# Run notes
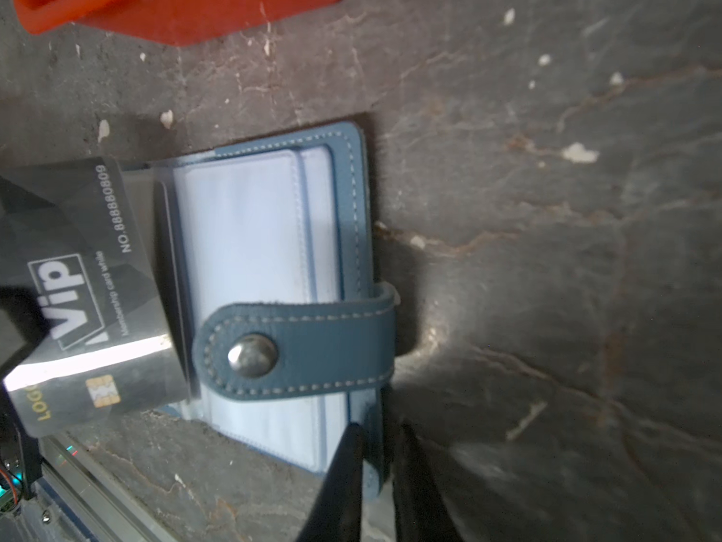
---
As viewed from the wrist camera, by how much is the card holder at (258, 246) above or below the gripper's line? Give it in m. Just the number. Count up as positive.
0.044

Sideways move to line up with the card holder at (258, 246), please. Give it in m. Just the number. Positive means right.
-0.037

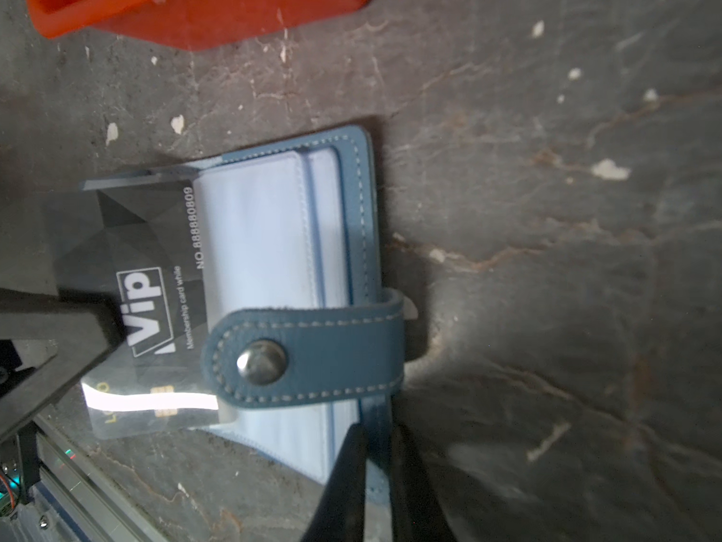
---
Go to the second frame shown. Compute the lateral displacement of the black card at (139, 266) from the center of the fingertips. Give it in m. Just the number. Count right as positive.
-0.085

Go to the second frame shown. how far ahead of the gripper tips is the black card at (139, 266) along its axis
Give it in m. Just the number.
0.041

